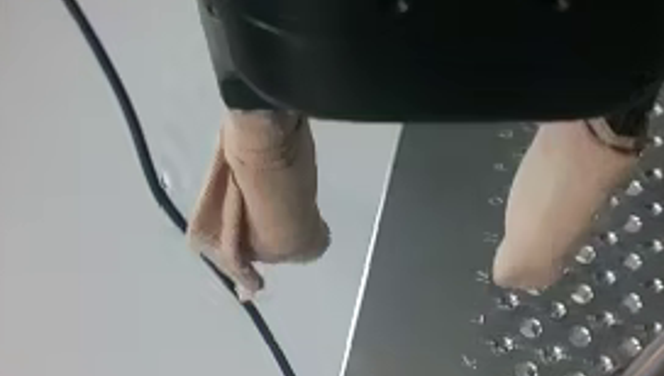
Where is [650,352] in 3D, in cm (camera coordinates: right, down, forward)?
(11.2, 5.8, 25.5)

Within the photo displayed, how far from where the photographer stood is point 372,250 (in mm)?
331

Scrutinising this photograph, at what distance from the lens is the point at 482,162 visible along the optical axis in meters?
0.354

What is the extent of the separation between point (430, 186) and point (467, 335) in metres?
0.075

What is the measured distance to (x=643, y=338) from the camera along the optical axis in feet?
0.992

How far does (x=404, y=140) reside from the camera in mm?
362

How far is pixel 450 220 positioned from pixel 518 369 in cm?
7.4

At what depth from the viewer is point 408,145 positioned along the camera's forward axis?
1.182 ft

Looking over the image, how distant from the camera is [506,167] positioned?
0.352m

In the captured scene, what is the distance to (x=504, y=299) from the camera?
12.45 inches

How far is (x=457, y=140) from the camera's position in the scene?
361mm

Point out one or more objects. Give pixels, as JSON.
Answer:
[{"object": "black wire", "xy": [137, 133]}]

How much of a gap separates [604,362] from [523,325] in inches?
1.38

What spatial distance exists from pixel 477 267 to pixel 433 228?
2.7cm

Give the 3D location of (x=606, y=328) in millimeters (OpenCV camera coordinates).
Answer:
(115, 59, 305)
